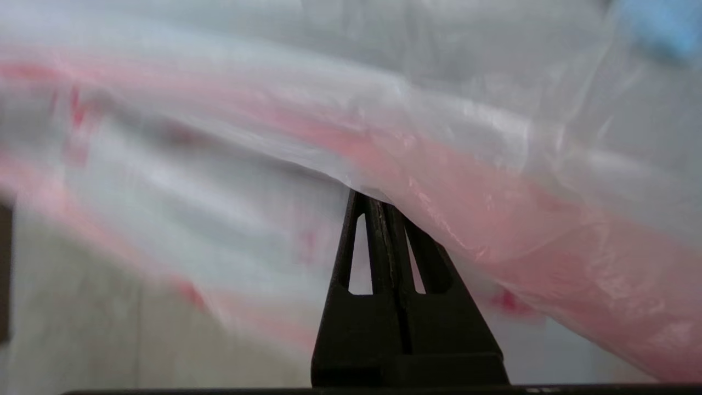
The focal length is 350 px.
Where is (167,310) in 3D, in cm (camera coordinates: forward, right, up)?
(50.0, -26.5, -16.1)

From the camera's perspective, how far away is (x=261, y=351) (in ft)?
1.485

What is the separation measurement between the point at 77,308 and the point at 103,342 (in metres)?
0.075

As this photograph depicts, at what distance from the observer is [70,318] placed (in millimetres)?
568

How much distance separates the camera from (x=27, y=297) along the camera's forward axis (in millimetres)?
602

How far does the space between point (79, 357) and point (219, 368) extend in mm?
272

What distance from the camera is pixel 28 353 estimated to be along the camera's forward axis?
0.594 meters

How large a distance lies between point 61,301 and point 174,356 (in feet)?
0.803

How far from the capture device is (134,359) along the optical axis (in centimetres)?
52.4

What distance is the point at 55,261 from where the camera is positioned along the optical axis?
57.8 cm

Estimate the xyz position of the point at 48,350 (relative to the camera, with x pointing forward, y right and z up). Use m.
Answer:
(0.580, -0.507, -0.256)

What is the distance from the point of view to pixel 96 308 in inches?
21.59

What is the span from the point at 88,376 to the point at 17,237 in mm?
277

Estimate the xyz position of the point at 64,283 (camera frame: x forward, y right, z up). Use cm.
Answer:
(57.1, -47.2, -14.2)

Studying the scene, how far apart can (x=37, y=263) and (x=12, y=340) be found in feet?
0.483

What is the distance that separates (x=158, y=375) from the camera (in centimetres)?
50.8

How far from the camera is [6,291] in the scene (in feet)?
2.024

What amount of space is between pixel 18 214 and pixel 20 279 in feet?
0.375
